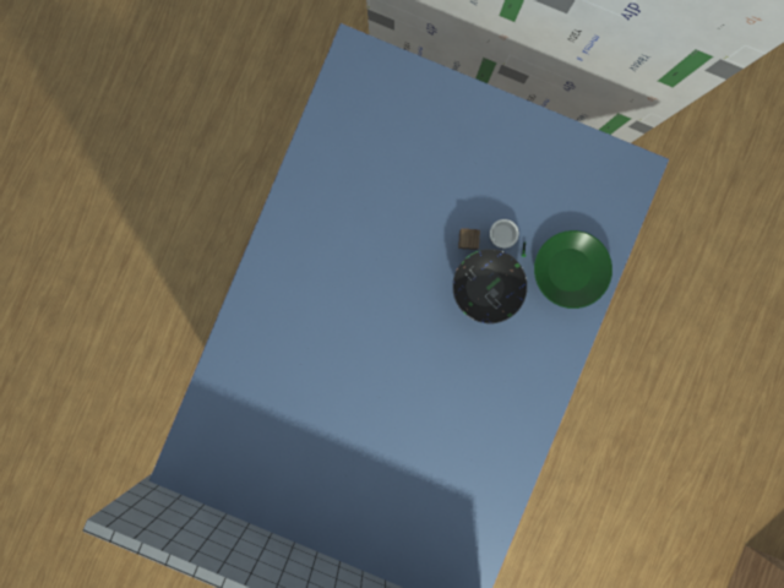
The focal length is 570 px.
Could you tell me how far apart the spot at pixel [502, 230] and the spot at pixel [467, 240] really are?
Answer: 8.4 cm
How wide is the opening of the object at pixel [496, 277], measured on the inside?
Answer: 13.6 cm
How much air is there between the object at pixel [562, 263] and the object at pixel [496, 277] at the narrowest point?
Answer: 3.2 cm
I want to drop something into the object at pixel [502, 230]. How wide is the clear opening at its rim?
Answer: 4.7 cm
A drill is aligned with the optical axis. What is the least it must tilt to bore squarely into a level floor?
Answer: 1°
